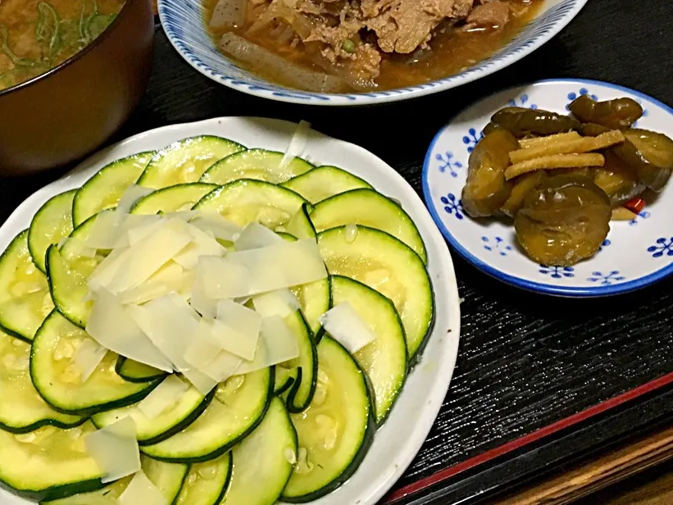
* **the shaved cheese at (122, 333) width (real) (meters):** 0.020
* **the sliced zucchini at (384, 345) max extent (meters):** 0.053
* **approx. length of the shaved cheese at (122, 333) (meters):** 0.041
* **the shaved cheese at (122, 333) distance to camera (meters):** 0.403
